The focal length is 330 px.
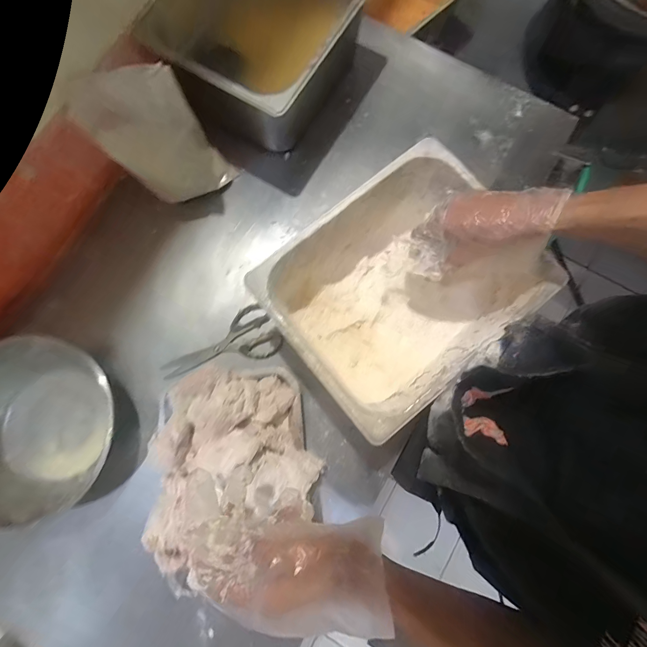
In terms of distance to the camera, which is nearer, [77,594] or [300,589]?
[300,589]

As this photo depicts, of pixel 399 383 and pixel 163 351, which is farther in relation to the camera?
pixel 163 351

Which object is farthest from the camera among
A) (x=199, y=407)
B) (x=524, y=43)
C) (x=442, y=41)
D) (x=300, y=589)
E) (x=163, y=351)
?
(x=442, y=41)

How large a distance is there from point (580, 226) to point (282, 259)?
32.5 centimetres

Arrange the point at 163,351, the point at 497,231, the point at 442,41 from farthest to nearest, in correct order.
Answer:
the point at 442,41 > the point at 163,351 > the point at 497,231

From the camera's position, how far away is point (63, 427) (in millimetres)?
510

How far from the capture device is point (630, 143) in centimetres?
95.3

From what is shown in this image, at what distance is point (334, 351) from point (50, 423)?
0.453 metres

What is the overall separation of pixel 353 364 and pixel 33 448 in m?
0.497

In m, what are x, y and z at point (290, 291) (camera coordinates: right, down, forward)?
(-0.054, -0.053, 0.531)

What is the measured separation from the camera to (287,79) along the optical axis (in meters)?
0.665

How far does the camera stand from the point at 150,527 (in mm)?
447

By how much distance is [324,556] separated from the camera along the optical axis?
0.810ft

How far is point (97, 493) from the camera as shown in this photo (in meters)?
0.495

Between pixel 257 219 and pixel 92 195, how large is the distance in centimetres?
26.7

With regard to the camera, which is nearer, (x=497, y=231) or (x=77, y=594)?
(x=497, y=231)

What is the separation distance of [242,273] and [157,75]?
0.278 metres

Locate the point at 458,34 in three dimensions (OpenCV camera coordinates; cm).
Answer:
(37.6, -80.4, 91.0)

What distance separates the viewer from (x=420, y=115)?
63.6 cm

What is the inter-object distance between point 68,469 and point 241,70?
2.525 feet

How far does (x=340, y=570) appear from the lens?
0.245 meters

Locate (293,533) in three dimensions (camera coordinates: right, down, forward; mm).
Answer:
(-23, 163, 253)

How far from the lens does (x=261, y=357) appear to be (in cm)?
53.8
